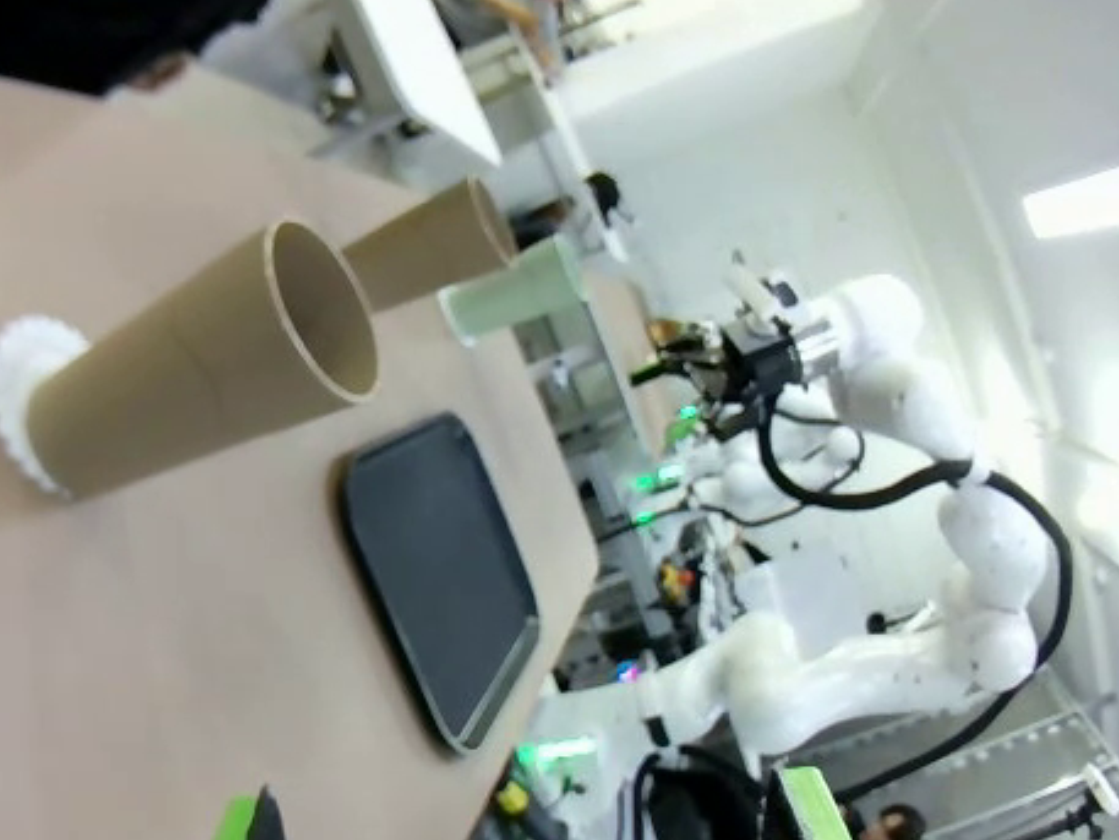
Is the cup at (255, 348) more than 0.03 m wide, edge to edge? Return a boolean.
true
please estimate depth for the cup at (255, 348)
13.3 in from the camera.
